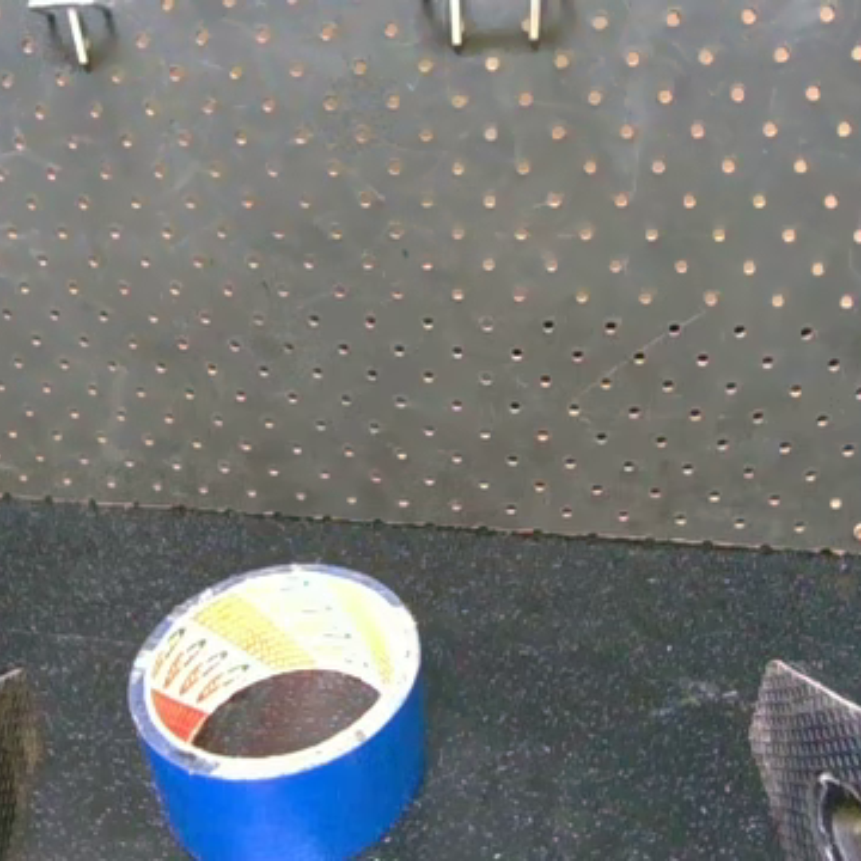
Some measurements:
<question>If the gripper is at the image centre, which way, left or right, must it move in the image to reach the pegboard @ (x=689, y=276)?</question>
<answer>right</answer>
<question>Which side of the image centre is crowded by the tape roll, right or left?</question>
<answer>left</answer>
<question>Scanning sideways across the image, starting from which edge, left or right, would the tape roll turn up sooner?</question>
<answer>left</answer>
